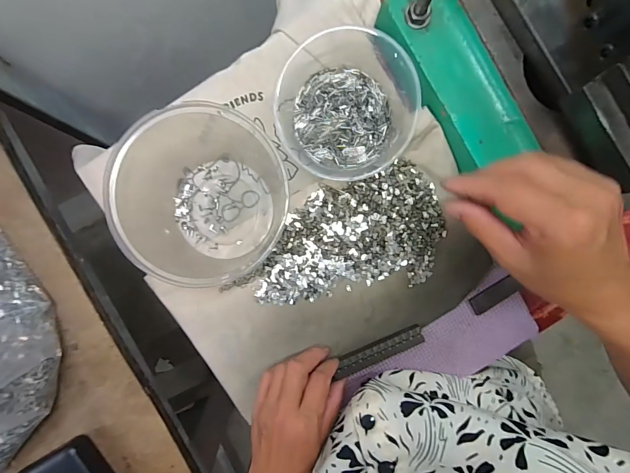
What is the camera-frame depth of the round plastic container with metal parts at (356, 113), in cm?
32.0
